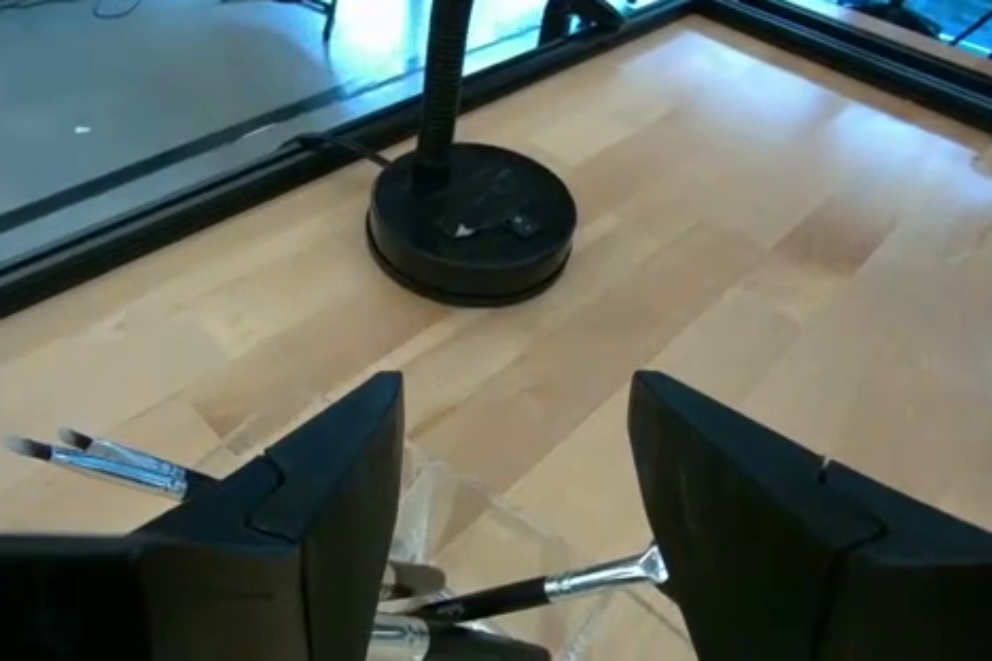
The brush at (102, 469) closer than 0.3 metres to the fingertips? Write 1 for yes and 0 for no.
1
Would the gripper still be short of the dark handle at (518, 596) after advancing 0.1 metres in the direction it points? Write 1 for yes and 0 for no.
0
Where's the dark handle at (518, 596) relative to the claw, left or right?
Right.
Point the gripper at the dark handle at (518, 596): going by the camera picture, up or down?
Down.
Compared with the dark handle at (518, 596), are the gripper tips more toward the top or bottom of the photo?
Top.
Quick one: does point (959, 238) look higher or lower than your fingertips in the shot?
Higher.
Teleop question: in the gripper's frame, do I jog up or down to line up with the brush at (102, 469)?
Down.
